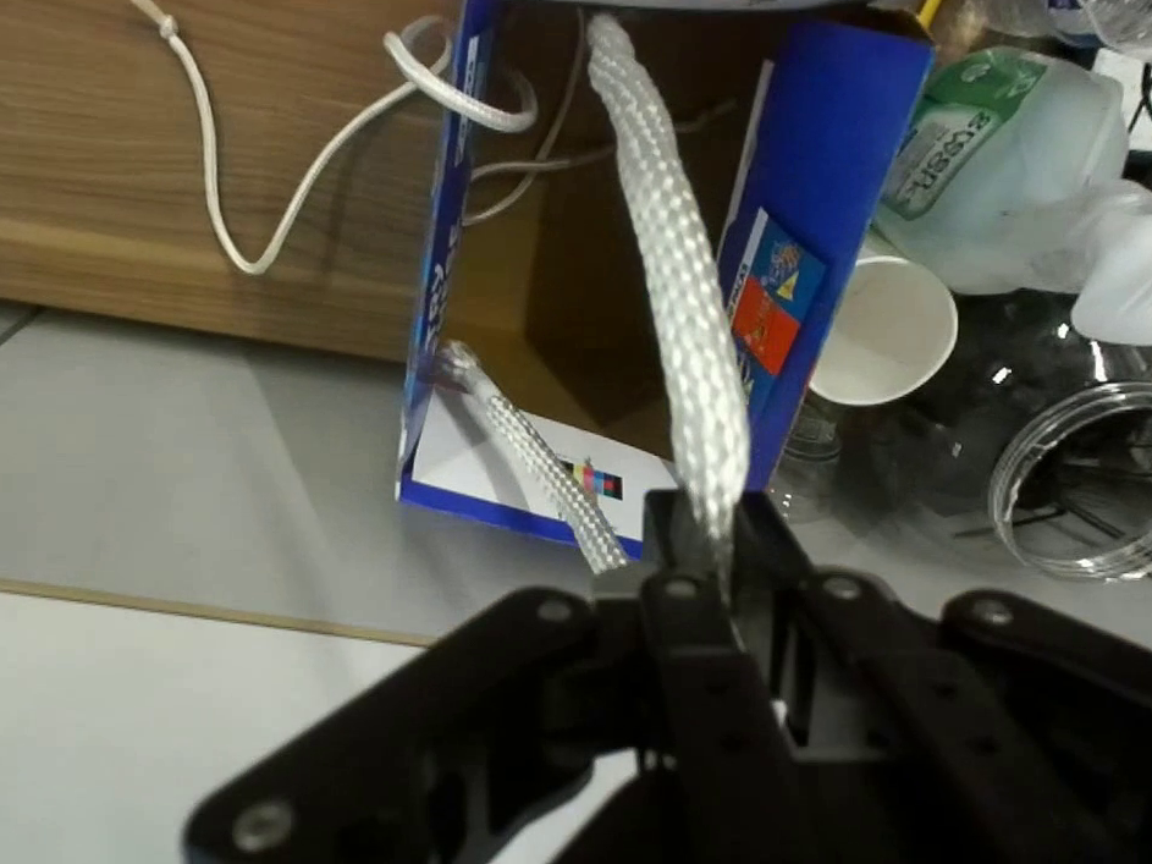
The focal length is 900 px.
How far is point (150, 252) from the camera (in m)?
0.575
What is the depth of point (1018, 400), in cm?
52.1
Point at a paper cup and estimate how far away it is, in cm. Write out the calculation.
Pixel: (894, 322)
Edge pixels: (864, 406), (920, 266)
Apparent size = √((920 - 864)² + (406 - 266)²) = 151 px
True size ≈ 8.7 cm
Depth = focal length · true size / apparent size = 900 · 8.7 / 151 = 51.9 cm
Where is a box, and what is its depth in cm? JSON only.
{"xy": [536, 297], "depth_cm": 59.0}
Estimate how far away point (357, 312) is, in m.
0.599
